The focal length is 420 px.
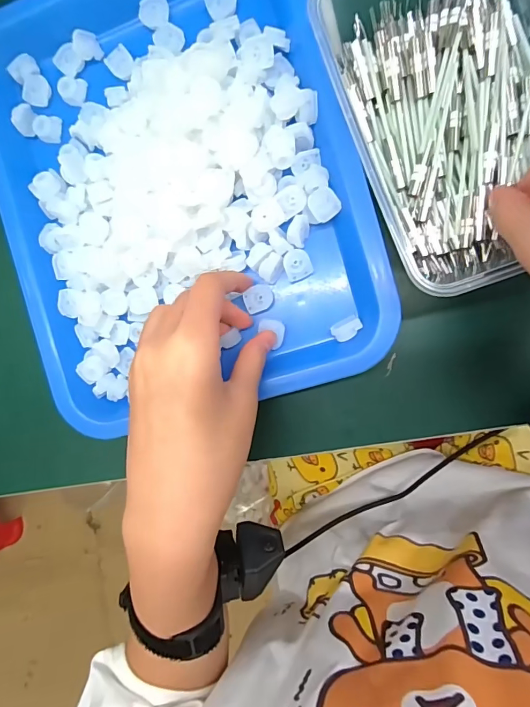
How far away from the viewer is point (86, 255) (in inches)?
10.67

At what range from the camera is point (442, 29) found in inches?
8.81

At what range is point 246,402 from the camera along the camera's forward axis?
219 millimetres

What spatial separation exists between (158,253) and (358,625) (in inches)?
11.04

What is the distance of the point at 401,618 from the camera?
0.290 m

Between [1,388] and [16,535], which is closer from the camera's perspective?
[1,388]

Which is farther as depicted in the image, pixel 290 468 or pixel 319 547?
pixel 290 468

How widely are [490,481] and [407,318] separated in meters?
0.262

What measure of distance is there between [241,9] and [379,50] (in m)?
0.103

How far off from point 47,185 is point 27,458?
290mm

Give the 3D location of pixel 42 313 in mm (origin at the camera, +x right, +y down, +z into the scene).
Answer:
(-147, -27, 269)

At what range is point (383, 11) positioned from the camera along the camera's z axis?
218mm

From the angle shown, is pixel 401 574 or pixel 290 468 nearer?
pixel 401 574

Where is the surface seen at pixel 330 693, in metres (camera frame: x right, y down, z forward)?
(0.036, 0.187, 0.230)

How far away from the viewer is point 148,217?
0.252 m

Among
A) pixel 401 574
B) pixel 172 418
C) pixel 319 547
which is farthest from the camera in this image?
pixel 319 547

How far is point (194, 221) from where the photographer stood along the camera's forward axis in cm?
24.7

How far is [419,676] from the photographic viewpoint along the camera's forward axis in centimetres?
23.1

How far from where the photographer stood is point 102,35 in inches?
11.04

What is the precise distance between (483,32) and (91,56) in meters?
0.239

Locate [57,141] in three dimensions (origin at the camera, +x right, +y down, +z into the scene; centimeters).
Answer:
(-14.5, -14.8, 28.5)

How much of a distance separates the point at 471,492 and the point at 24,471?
0.459 metres

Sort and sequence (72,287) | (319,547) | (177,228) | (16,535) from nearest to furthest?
(177,228), (72,287), (319,547), (16,535)
